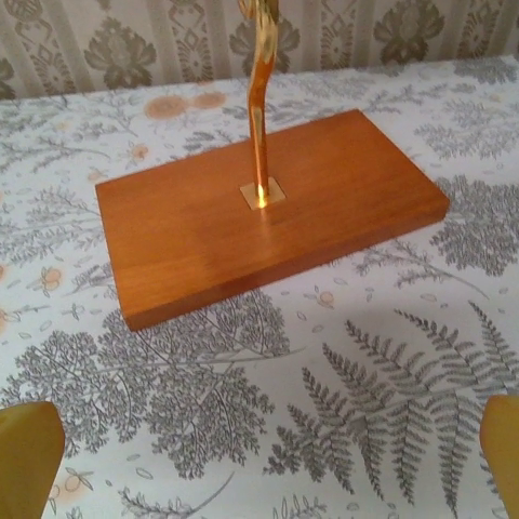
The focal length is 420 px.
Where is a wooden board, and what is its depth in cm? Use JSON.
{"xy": [329, 207], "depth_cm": 27.2}
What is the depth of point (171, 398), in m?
0.217
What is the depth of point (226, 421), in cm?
20.8
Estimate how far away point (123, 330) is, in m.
0.244
